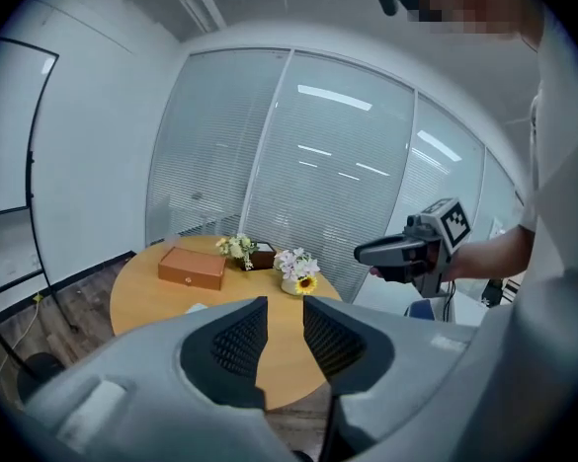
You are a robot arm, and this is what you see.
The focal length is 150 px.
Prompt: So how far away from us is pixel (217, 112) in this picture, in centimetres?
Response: about 98.4 centimetres

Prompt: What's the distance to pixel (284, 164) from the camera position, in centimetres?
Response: about 103.9 centimetres

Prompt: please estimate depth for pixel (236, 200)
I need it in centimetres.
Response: about 114.2 centimetres

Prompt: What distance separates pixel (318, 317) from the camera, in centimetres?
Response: about 9.0 centimetres

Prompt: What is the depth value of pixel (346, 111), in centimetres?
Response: about 89.9 centimetres

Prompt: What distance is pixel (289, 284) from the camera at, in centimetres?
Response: about 64.4 centimetres

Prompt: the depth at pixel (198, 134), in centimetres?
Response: about 104.1 centimetres

